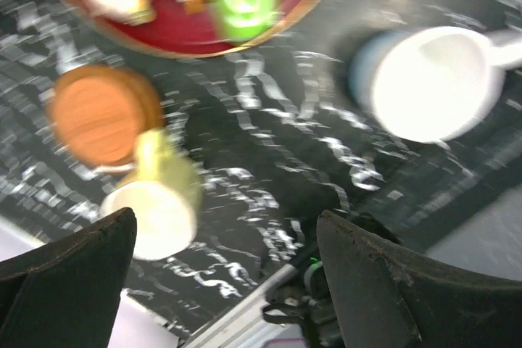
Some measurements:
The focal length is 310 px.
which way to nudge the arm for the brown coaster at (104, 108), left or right Left!
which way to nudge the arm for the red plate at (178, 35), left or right Left!
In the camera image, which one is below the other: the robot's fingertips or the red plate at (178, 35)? The robot's fingertips appear below the red plate at (178, 35) in the camera image.
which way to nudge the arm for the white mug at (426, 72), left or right Right!
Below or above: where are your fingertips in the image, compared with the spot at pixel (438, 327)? In the image, the fingertips are above the spot at pixel (438, 327).
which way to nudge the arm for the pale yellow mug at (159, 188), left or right Left!
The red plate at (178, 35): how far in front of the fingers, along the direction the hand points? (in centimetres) Estimated 23.1 centimetres.
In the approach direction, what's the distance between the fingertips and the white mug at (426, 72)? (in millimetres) 132 millimetres in the pointing direction.
